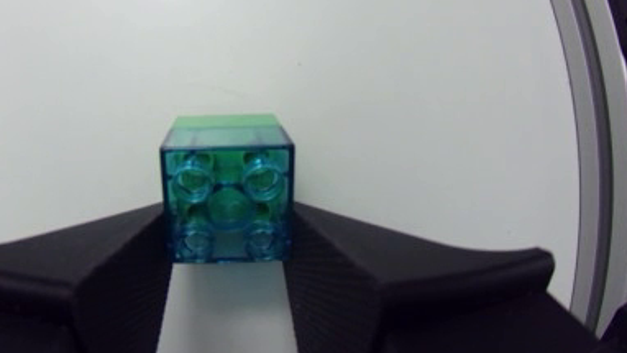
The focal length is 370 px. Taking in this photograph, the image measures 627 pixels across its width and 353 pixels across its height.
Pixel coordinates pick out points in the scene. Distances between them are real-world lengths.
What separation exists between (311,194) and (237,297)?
46 mm

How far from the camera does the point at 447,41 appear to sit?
0.14 metres

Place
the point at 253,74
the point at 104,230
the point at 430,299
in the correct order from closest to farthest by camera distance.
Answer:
the point at 430,299
the point at 104,230
the point at 253,74

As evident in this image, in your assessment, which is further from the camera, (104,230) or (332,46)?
(332,46)

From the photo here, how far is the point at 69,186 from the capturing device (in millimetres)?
114

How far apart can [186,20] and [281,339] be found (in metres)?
0.12

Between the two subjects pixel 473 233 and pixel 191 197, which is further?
pixel 473 233

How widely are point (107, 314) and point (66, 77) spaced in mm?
104

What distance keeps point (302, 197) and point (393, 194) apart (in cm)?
3.4

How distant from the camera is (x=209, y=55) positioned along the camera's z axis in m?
0.12

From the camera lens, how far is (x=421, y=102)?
13.9cm

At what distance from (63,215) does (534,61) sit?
0.21 meters

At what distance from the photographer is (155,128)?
0.392 ft

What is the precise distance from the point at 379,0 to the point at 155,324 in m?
0.13

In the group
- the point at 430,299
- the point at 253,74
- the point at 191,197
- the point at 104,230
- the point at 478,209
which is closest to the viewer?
the point at 430,299

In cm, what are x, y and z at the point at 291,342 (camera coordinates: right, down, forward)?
(-0.5, 6.4, 13.4)

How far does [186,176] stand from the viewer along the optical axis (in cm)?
8.9

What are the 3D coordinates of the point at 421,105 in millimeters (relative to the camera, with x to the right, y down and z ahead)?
(42, -25, 139)

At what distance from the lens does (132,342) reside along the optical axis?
0.06 m

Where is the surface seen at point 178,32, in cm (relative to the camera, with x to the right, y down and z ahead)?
(-4.7, -5.1, 11.9)

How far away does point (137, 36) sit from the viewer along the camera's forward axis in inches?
4.57

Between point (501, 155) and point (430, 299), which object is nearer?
point (430, 299)

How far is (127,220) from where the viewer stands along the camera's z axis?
0.240 ft
